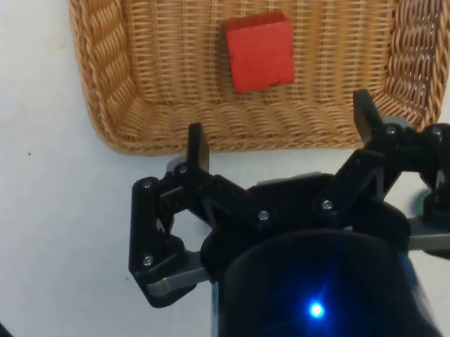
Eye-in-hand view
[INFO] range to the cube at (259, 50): 33.7 cm.
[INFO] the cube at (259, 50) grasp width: 5.0 cm.
